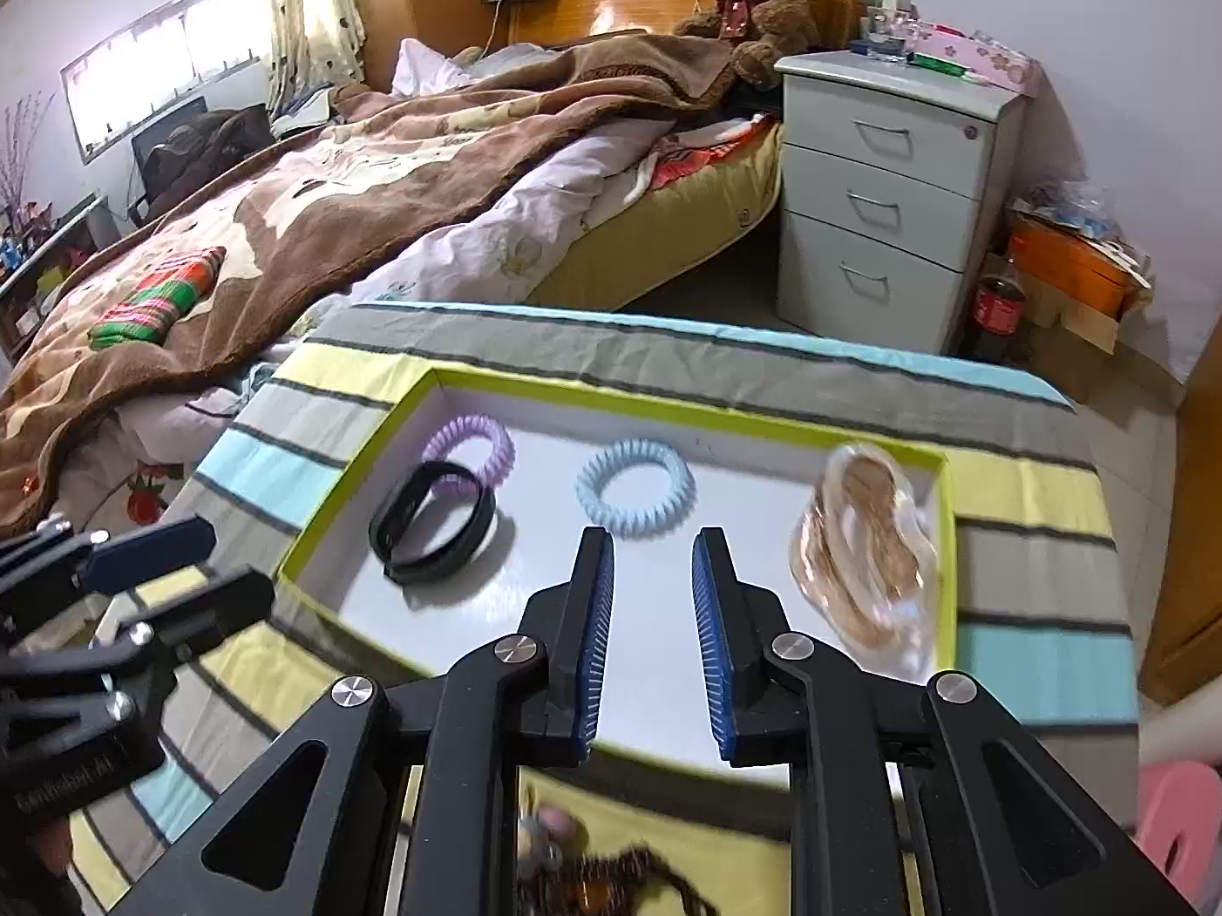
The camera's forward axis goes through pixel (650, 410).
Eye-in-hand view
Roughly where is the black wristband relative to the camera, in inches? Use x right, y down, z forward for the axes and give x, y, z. (-4.7, 1.6, 9.6)
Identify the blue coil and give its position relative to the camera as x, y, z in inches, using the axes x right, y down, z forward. (-0.1, 1.9, 9.5)
